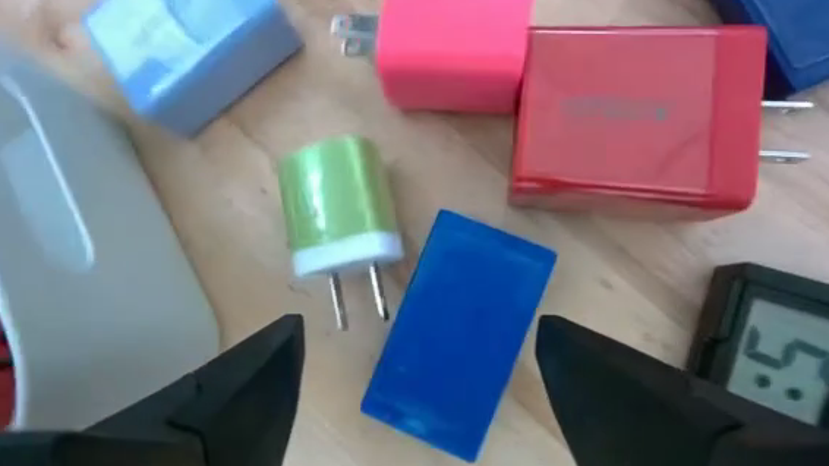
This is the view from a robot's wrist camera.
- If I widen the canvas only on the side opposite where the red charger at x=636, y=119 lies relative to the gripper, do I extend the left or right edge?
= left
- If the blue block at x=460, y=331 and the pale blue charger at x=189, y=46 were both pushed rightward across the camera's view, which of the pale blue charger at x=189, y=46 or the blue block at x=460, y=331 would be in the lead?
= the blue block
- If you crop this photo from the bottom edge upward, is the pale blue charger at x=189, y=46 the last of the two to be cut away, compared with the red charger at x=636, y=119?
= yes
- Scanning the image like a line of English text, which would you come to first, the red charger at x=636, y=119 or the green plug?
= the green plug
- In a swap of the green plug and the blue block at x=460, y=331, is the green plug's trip across the image toward the right or left?
= right
- Would pushing the pale blue charger at x=189, y=46 away from the pink charger at x=453, y=40 send it rightward in this image?
= no
